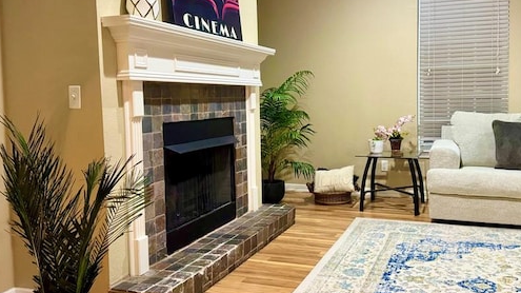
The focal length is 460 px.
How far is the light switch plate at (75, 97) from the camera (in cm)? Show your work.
Edge pixels: (74, 85), (75, 109)
True size ≈ 12.2 cm
Size in the image = √((75 − 74)² + (109 − 85)²) = 24 px
Depth = focal length × true size / size in the image = 460 × 12.2 / 24 = 233.8 cm
